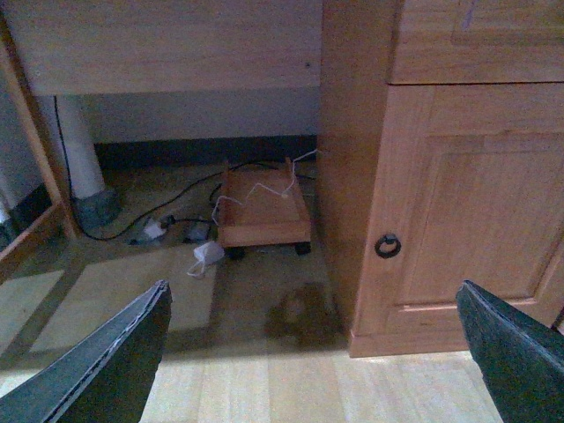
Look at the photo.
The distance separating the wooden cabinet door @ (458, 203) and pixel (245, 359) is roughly 49.6 cm.
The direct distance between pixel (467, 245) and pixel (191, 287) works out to 63.5 cm.
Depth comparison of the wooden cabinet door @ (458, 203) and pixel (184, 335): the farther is pixel (184, 335).
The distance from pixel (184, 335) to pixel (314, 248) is 42.0 cm.
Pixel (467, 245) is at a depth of 56.4 cm.
